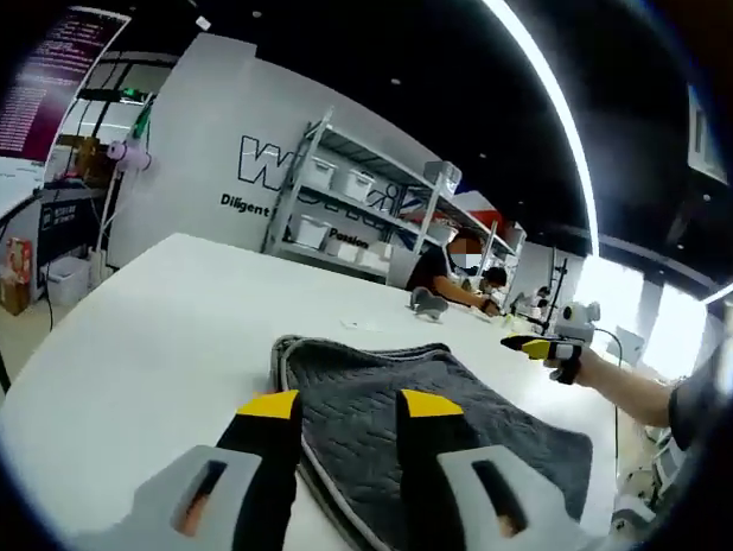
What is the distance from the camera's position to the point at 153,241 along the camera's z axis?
68.21 inches

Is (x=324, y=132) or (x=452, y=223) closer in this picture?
(x=324, y=132)

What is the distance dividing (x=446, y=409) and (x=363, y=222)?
9.900ft

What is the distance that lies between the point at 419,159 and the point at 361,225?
4.143 ft

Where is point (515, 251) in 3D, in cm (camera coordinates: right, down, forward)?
(298.3, -48.8, 435.6)

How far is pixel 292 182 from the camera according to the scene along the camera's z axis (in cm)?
232.6

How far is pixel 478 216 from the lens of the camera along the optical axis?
14.160 feet

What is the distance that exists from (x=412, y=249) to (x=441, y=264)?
1.905 m

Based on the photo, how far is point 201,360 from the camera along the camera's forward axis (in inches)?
8.34

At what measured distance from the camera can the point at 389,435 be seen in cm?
18.9

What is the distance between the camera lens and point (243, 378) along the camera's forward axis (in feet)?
0.726

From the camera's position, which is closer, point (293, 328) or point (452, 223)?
point (293, 328)

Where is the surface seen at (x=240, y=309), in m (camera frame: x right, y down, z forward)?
(-0.212, 0.057, 0.380)

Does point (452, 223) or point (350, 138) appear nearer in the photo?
point (350, 138)

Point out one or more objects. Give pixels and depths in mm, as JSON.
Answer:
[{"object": "towel", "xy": [357, 405], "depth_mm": 221}]

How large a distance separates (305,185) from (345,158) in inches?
36.51

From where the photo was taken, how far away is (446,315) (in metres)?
1.039

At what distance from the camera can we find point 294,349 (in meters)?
0.219
